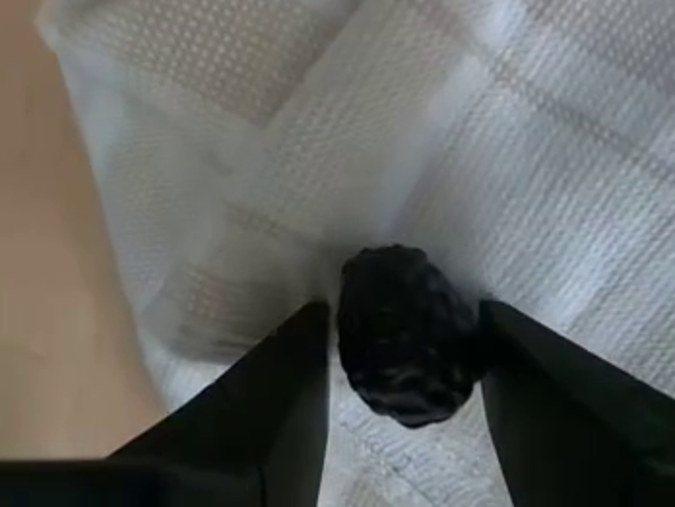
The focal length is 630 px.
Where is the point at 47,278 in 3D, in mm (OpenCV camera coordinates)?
(-63, 5, 139)

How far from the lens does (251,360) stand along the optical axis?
3.23 inches

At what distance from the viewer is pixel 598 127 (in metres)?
0.10

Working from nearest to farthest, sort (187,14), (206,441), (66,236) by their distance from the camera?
1. (206,441)
2. (187,14)
3. (66,236)

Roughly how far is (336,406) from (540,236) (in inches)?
1.80

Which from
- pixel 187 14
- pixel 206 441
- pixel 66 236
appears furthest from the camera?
pixel 66 236

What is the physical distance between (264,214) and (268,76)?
2.0 cm

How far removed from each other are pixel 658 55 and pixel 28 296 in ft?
0.44

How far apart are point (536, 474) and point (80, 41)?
0.292 feet

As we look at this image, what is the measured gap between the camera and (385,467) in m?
0.12

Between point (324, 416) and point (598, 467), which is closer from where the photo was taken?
point (598, 467)

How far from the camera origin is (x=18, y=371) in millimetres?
146

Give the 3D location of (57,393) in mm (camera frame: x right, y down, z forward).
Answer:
(-64, 32, 146)

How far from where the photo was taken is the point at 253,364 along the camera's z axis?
8.1 centimetres

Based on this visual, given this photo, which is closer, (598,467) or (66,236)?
(598,467)

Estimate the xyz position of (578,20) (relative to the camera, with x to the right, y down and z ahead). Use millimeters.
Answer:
(38, -36, 95)

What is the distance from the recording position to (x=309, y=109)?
8.9 centimetres

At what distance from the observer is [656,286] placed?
10.3cm

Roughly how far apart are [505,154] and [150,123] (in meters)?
0.06

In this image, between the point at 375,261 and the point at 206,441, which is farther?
the point at 375,261

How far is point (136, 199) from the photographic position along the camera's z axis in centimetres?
10.6

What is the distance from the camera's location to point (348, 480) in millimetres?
121

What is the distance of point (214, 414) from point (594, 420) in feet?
0.13
